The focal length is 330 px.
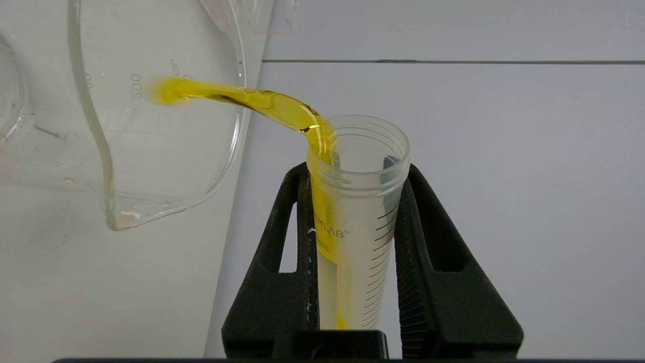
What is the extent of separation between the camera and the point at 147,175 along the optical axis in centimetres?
23.1

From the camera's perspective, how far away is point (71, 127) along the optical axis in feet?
0.56

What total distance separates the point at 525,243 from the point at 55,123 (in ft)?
1.27

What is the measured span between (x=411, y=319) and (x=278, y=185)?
31.3 cm

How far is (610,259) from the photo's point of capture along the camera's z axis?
31.3 cm

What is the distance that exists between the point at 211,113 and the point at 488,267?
12.28 inches

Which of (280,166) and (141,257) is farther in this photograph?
(280,166)

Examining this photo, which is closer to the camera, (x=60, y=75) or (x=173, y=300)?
(x=60, y=75)

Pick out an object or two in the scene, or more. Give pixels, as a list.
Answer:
- clear test tube (355, 222)
- stream (241, 98)

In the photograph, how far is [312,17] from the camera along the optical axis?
0.44 meters

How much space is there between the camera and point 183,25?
0.851 ft

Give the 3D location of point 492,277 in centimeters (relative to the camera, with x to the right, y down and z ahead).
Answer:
(16.7, 9.1, 32.6)

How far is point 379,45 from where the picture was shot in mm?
414

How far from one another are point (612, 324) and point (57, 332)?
42.7cm

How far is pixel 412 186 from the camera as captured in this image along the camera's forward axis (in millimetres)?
112

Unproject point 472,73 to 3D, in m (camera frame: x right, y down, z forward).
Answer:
(0.173, -0.132, 0.384)

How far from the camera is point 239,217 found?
1.241 ft

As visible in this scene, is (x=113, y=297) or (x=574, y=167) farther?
(x=574, y=167)
